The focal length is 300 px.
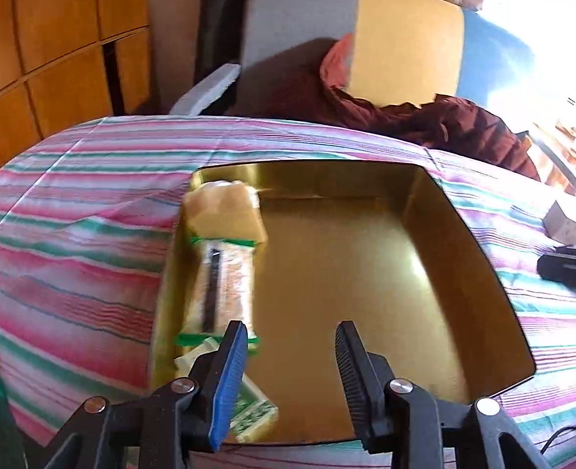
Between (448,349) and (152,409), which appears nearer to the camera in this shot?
(152,409)

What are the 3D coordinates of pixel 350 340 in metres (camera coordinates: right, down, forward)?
(0.022, 0.037, 0.098)

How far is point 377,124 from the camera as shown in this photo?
701 mm

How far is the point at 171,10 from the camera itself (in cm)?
98.0

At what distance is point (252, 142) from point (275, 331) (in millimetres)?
323

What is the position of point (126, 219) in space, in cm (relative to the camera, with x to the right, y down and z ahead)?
(-19.7, -2.0, 32.8)

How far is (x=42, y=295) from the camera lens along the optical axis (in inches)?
9.48

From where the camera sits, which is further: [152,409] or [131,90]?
[131,90]

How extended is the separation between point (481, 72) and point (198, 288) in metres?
1.14

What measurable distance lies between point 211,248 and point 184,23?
50.02 inches

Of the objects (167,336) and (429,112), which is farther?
(429,112)

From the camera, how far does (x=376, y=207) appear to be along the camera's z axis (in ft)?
1.18

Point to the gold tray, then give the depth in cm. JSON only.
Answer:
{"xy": [468, 259], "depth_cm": 25.6}

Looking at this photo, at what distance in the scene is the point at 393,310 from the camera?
25.7cm

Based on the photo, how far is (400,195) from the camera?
36.6 cm

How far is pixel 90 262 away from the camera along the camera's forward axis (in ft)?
0.91

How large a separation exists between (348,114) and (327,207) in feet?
1.48

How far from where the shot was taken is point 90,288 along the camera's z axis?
255mm
